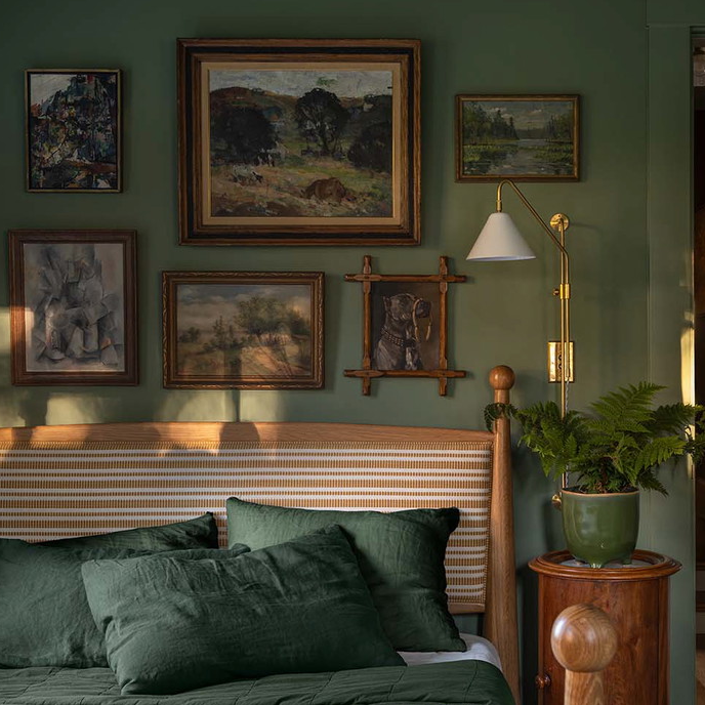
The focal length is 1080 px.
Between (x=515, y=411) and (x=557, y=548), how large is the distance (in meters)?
0.51

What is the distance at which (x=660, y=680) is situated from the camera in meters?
3.02

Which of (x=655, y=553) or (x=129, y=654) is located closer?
(x=129, y=654)

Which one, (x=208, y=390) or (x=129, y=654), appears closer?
(x=129, y=654)

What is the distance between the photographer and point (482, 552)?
3.31 meters

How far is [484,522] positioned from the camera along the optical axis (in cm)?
332

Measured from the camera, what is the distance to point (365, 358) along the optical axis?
11.2ft

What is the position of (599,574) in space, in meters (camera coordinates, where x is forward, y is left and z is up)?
(2.98, -0.68, -0.61)

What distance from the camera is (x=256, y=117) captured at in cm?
338

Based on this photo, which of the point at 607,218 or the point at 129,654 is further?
the point at 607,218

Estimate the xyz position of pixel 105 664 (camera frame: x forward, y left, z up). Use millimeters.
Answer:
(2762, 646, -815)

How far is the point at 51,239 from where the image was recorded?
11.0ft

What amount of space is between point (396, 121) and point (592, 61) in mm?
649

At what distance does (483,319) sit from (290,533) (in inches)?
36.8

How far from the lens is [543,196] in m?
3.44

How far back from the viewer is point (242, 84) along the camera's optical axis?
11.1 ft

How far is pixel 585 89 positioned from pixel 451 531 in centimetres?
145

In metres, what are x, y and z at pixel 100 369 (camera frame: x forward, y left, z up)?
(3.36, 0.79, -0.05)

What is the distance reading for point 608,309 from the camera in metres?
3.45

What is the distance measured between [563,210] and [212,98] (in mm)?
1156

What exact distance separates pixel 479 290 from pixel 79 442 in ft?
4.41
